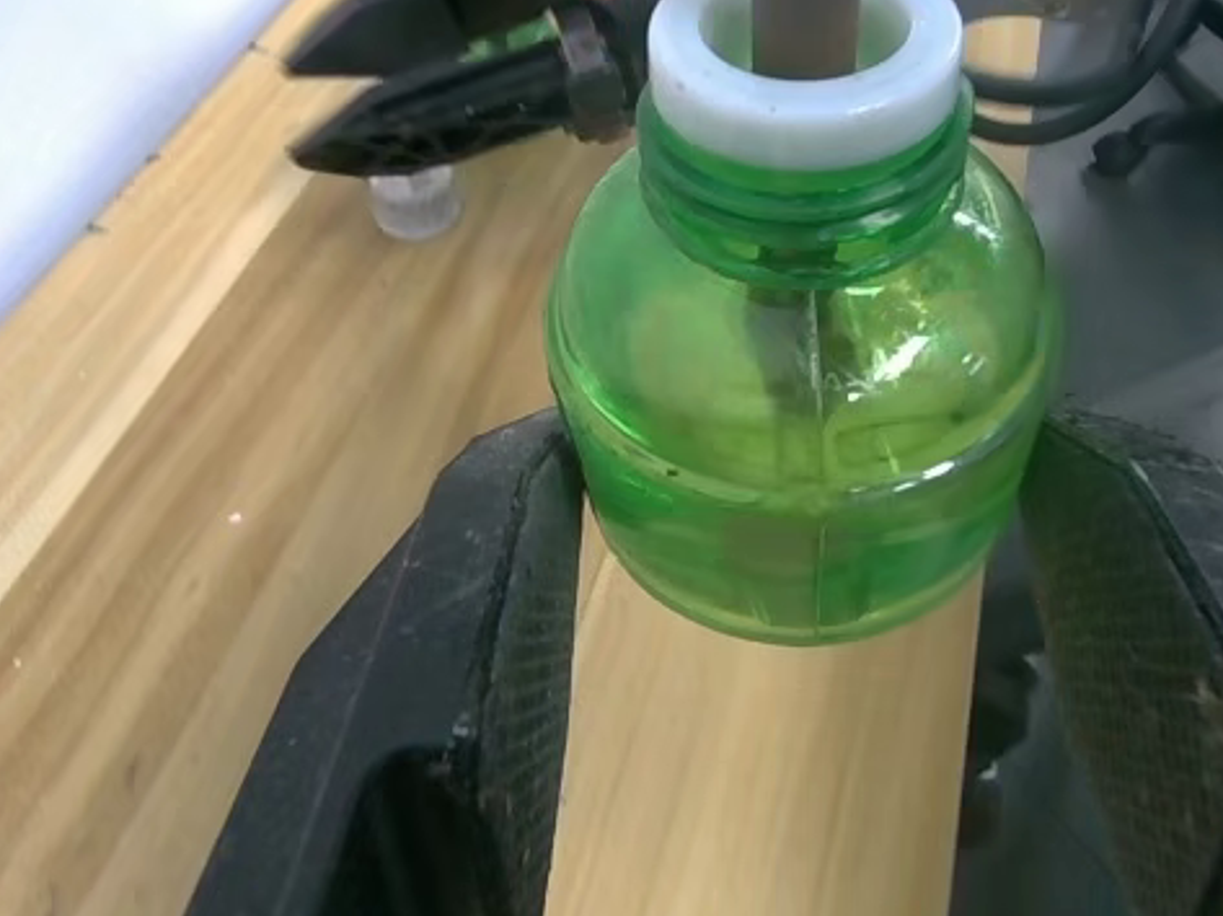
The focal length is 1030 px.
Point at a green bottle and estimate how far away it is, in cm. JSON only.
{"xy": [802, 319], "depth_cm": 7.5}
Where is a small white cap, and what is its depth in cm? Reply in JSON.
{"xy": [864, 117], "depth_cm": 6.5}
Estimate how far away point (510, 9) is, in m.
0.270
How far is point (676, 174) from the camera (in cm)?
7.3
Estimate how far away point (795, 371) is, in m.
0.076
